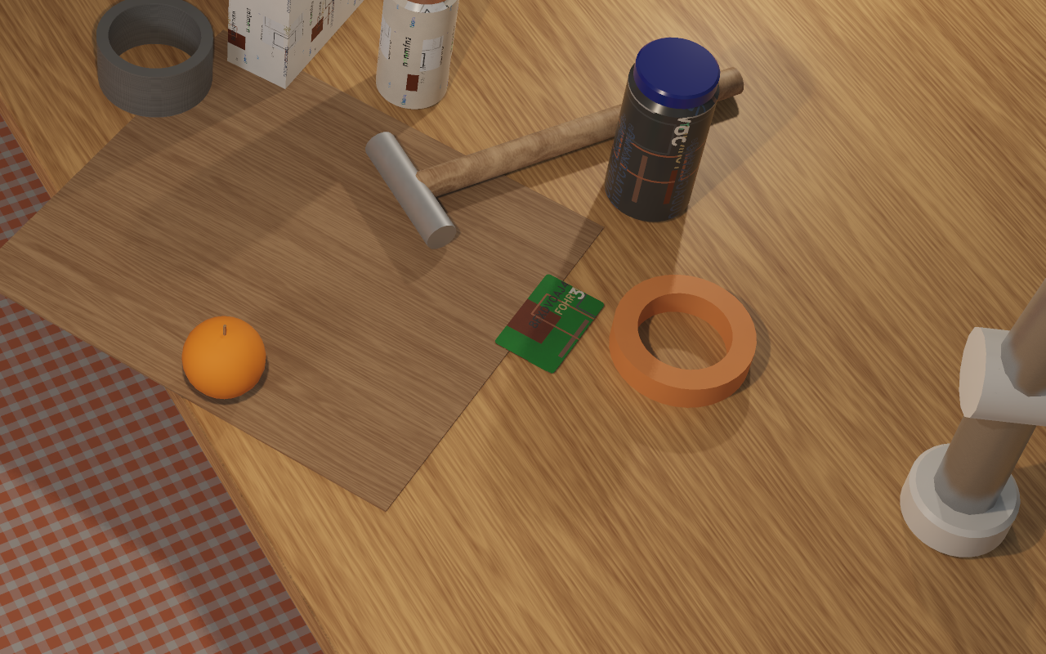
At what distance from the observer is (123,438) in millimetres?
2390

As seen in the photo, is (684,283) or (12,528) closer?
(684,283)

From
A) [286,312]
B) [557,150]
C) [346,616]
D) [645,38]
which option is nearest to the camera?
[346,616]

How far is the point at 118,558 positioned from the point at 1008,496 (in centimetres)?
102.3

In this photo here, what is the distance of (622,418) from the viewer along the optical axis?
1699 millimetres

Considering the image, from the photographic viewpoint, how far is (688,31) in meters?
1.972

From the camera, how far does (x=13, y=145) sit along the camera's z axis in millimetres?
2627

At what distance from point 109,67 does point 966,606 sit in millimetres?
806

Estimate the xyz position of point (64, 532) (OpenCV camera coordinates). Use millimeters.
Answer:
(-481, 216, 2309)

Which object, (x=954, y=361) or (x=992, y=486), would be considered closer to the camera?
(x=992, y=486)

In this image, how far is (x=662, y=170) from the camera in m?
1.769

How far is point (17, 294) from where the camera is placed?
169.8 centimetres

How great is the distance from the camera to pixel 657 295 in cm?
174.8

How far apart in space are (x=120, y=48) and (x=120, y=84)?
67mm

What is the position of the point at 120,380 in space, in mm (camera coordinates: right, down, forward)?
(-446, 59, 2437)

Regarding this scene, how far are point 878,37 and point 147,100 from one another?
26.14 inches

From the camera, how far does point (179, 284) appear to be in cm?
172.4
